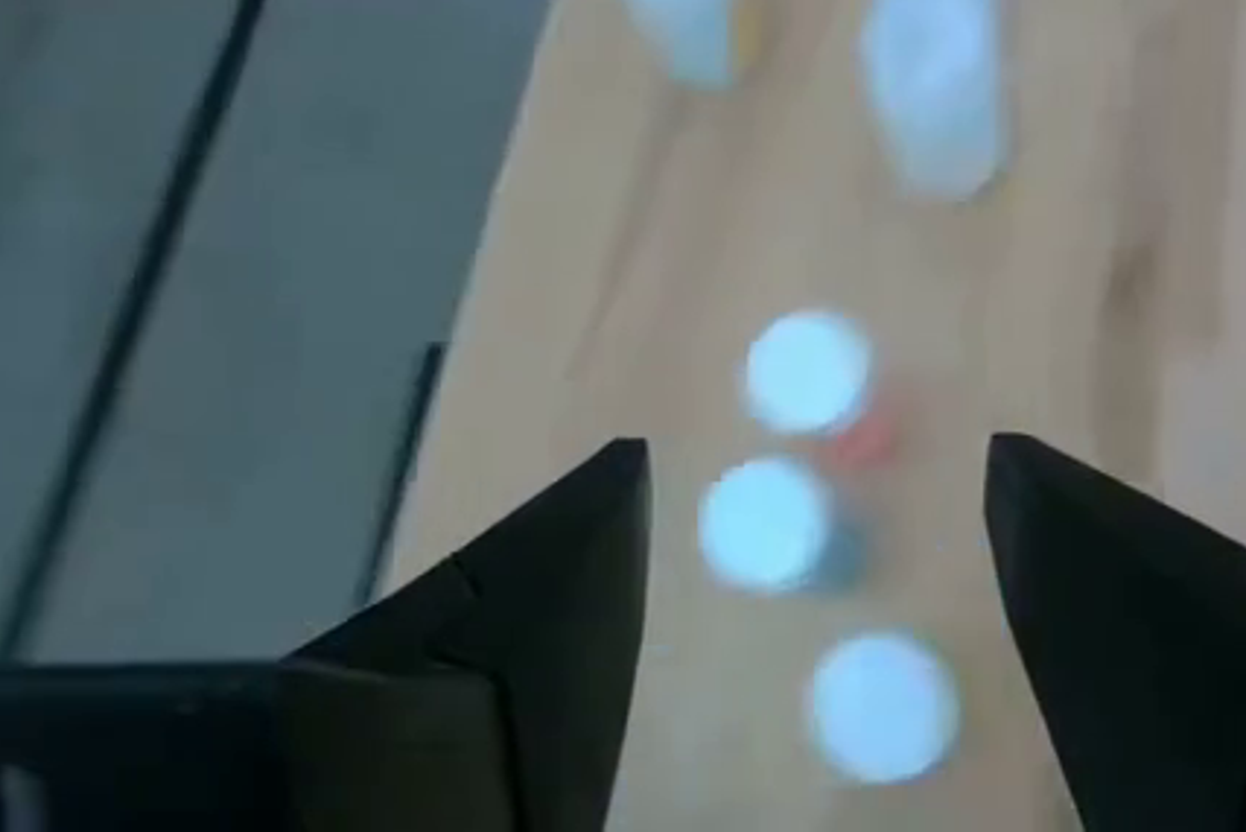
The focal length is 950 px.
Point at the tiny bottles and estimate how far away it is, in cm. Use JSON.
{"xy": [763, 524], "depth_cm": 19.0}
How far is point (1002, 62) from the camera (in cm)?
27.3
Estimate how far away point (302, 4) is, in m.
1.699
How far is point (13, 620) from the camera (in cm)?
146.4
